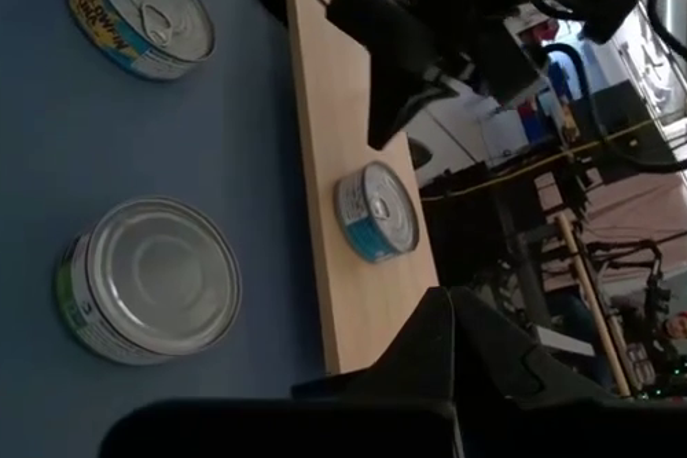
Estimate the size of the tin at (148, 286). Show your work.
Physical size: about 7.9 cm
Opposite edges: (110, 210), (183, 355)
Size in pixels = sqrt((183 - 110)^2 + (355 - 210)^2) = 162 px
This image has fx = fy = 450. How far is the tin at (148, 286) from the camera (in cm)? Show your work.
Distance from the camera = focal length * physical size / size in pixels = 450 * 7.9 / 162 = 21.9 cm
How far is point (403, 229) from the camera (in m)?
0.40
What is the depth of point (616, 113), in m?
2.98
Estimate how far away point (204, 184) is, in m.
0.31
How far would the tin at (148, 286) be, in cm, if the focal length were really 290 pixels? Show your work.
Distance from the camera = focal length * physical size / size in pixels = 290 * 7.9 / 162 = 14.1 cm
